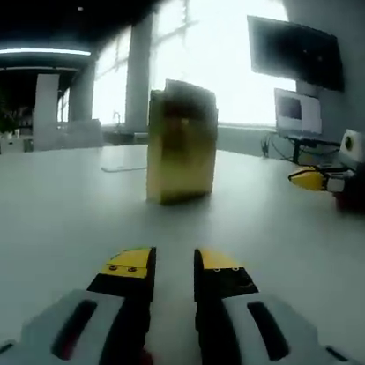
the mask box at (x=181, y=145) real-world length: 180 mm
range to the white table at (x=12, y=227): 159 mm
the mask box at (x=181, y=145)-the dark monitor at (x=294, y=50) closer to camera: The mask box
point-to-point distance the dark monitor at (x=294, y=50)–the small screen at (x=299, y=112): 353 mm
